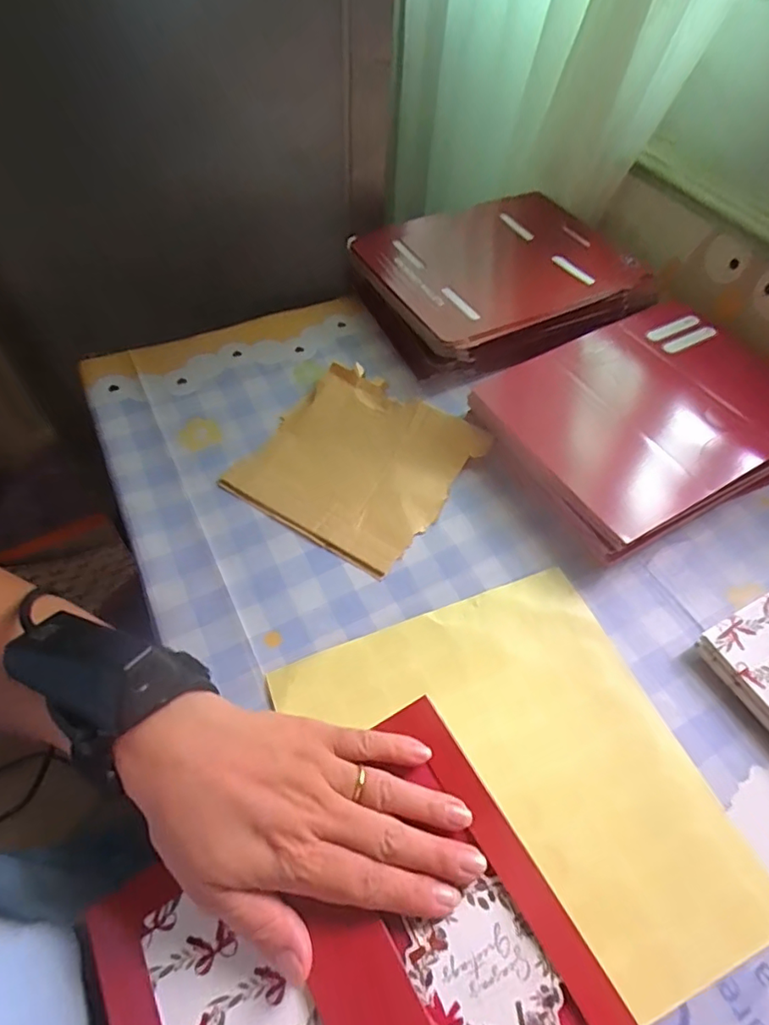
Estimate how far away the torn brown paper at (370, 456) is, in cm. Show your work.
Opposite edges: (282, 418), (440, 515)
True span ~ 14.6 cm
Apparent span = sqrt((440 - 282)**2 + (515 - 418)**2) = 185 px
Focal length ~ 540 px
Distance = focal length * true span / apparent span = 540 * 14.6 / 185 = 42.6 cm
